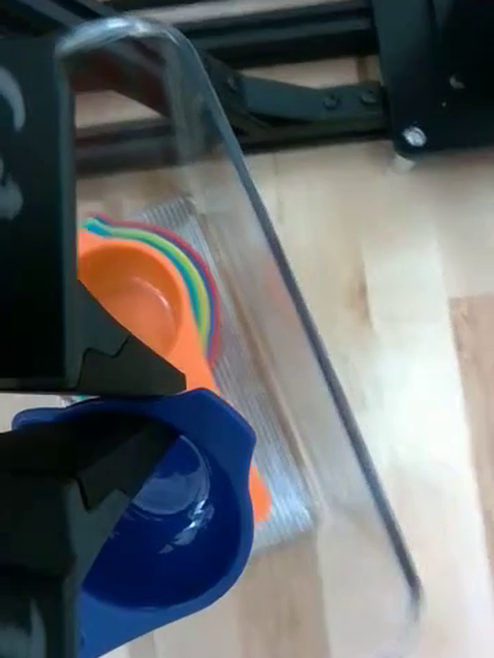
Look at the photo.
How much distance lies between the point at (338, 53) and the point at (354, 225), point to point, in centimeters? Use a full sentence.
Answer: The actual distance between the point at (338, 53) and the point at (354, 225) is close to 10.3 centimetres.
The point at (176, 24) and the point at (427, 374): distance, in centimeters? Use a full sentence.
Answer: The point at (427, 374) lies at a distance from the point at (176, 24) of about 24.4 centimetres.
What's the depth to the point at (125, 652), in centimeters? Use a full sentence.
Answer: The scene depth at the point at (125, 652) is 22.1 centimetres.
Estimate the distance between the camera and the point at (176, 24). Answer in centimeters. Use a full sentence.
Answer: The point at (176, 24) has a depth from the camera of 26.4 centimetres.
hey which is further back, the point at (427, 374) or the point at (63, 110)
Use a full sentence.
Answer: In this photo, of the point at (427, 374) and the point at (63, 110), the more distant one is the point at (427, 374).
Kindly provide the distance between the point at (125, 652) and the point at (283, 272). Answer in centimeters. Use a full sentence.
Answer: The point at (125, 652) and the point at (283, 272) sit about 22.4 centimetres from each other.
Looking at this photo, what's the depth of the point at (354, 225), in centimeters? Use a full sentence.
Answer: The point at (354, 225) sits 26.1 centimetres from the camera.
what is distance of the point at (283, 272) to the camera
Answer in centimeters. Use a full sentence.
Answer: The estimated depth of the point at (283, 272) from the camera is 25.8 centimetres.
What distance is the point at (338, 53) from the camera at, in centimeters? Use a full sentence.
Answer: The camera sees the point at (338, 53) at a depth of 27.2 centimetres.
